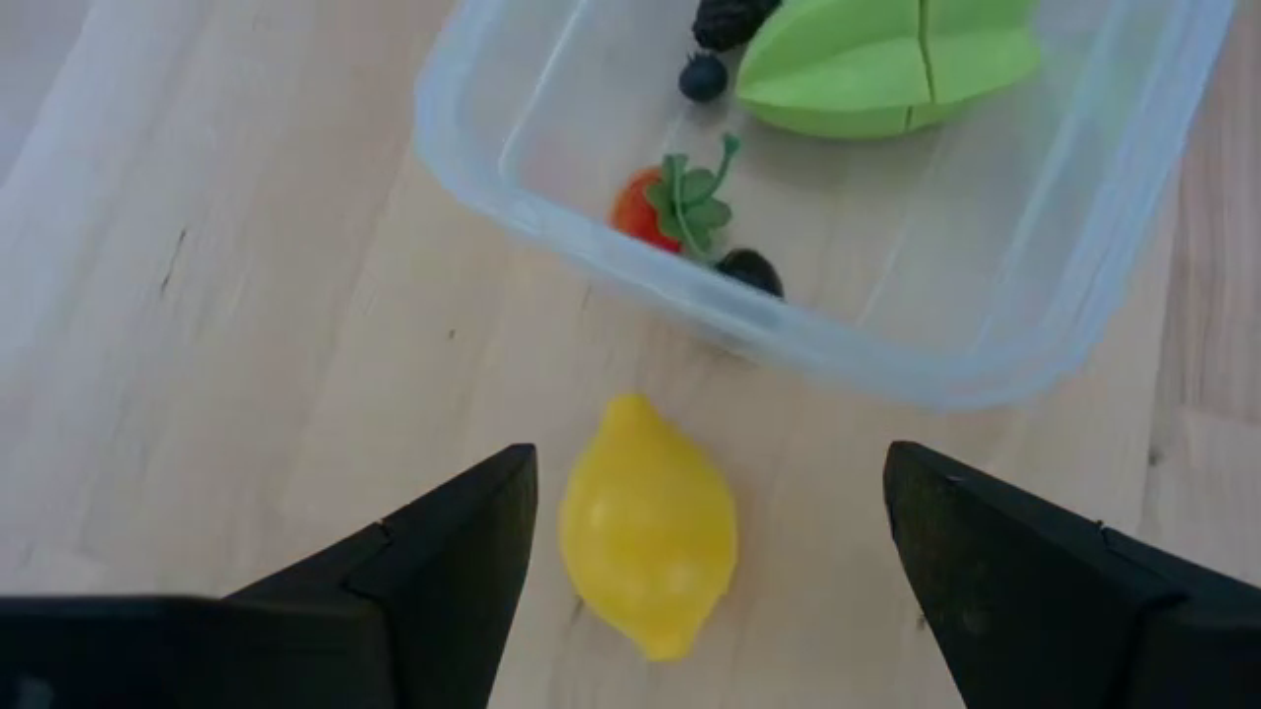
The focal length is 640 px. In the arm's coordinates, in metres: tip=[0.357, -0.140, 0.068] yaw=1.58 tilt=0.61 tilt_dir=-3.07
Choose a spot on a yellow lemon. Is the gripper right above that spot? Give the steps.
Yellow lemon: at (651, 505)
Where the gripper would land: (688, 488)
Error right in the image ≈ -0.008 m
Error up in the image ≈ -0.004 m
Image right, in the arm's axes = (cos(yaw), sin(yaw)) = (cos(1.58), sin(1.58)) = (-0.009, 1.000)
Image up, in the arm's axes = (-sin(yaw), cos(yaw)) = (-1.000, -0.009)
Move = error right × image right + error up × image up = -0.008 × (-0.009, 1.000) + (-0.004) × (-1.000, -0.009) = (0.004, -0.008) m
New position = tip + move = (0.357, -0.140) + (0.004, -0.008) = (0.361, -0.148) m
Length of the move = √(0.004² + (-0.008)²) = 0.009 m
Lined up (within 0.02 m)? 0.009 < 0.02, so yes
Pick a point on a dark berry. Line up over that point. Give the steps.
Dark berry: at (702, 79)
Where the gripper would land: (688, 488)
Error right in the image ≈ 0.008 m
Error up in the image ≈ 0.123 m
Image right, in the arm's axes = (cos(yaw), sin(yaw)) = (cos(1.58), sin(1.58)) = (-0.009, 1.000)
Image up, in the arm's axes = (-sin(yaw), cos(yaw)) = (-1.000, -0.009)
Move = error right × image right + error up × image up = 0.008 × (-0.009, 1.000) + 0.123 × (-1.000, -0.009) = (-0.123, 0.007) m
New position = tip + move = (0.357, -0.140) + (-0.123, 0.007) = (0.234, -0.133) m
Length of the move = √((-0.123)² + 0.007²) = 0.123 m
Already lined up (within 0.02 m)? 0.123 ≥ 0.02, so no
